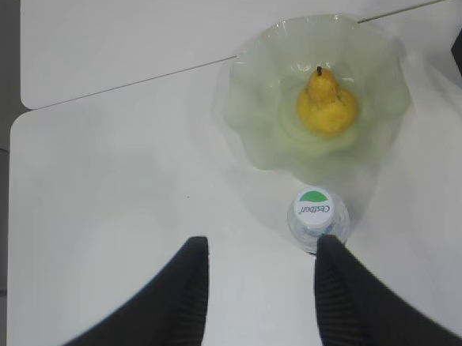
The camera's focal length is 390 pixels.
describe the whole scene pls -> The camera looks down on a white surface, with two dark gripper fingers coming in from the bottom of the frame. Toward the top right is a pale greenish translucent bowl with a yellow-orange, pear-shaped item in it, and a clear item with a green and white top sits just below the bowl. The left part of the table is empty.
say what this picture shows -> A wrist-camera view looking down at a white tabletop with a bowl holding a yellow-orange object and a clear container with a green and white top, with dark gripper fingers at the bottom edge.
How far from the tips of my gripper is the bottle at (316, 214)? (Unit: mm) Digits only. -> 186
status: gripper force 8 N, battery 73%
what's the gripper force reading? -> The gripper force is 8 N.
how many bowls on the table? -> Just one
